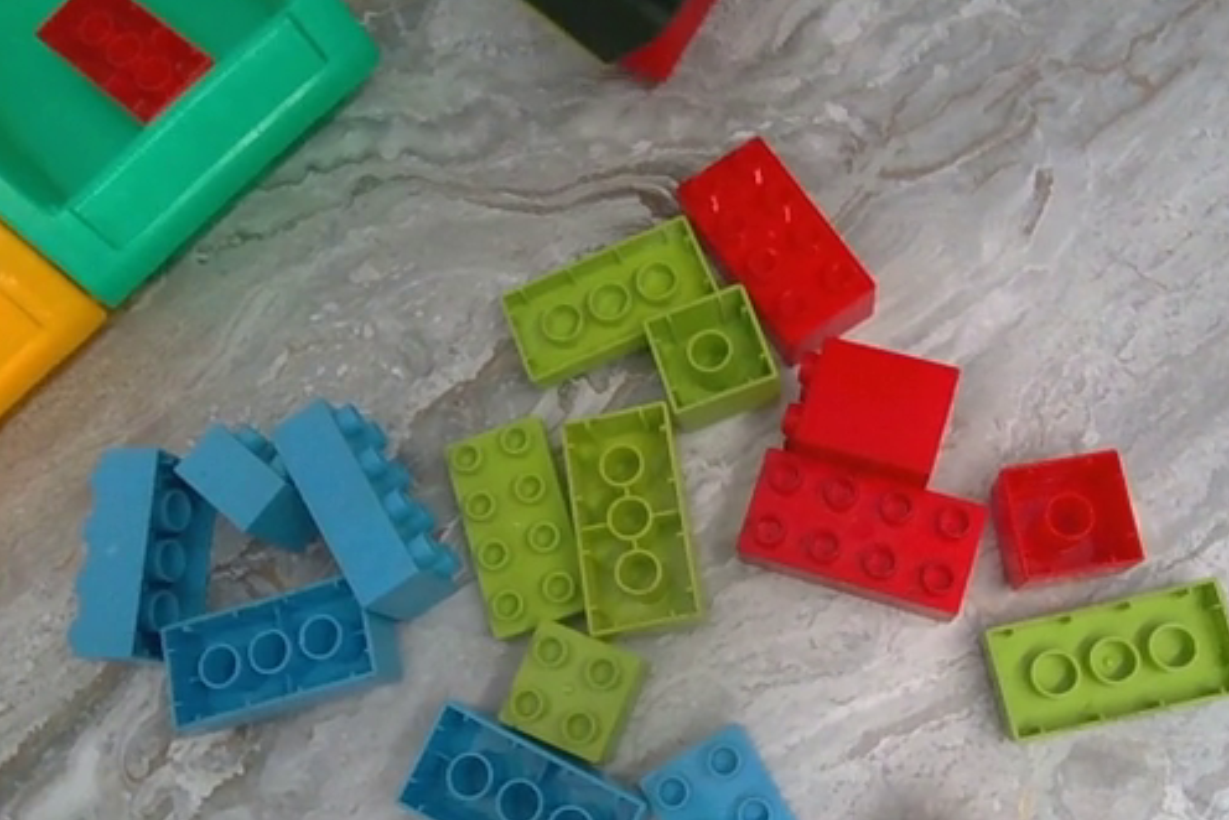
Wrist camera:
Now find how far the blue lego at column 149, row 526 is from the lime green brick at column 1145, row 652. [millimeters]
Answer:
288 millimetres.
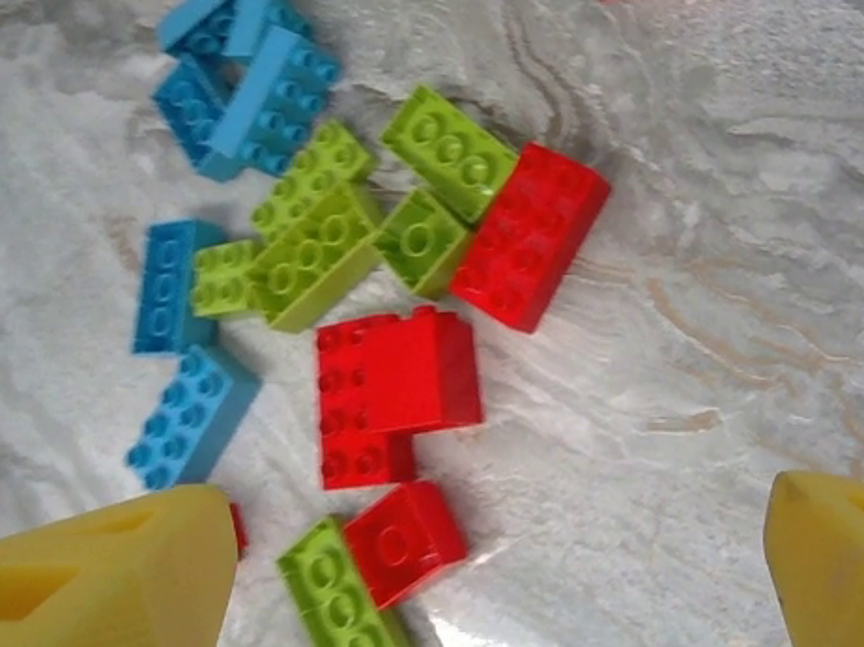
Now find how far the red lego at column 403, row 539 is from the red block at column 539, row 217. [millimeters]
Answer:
123 millimetres.
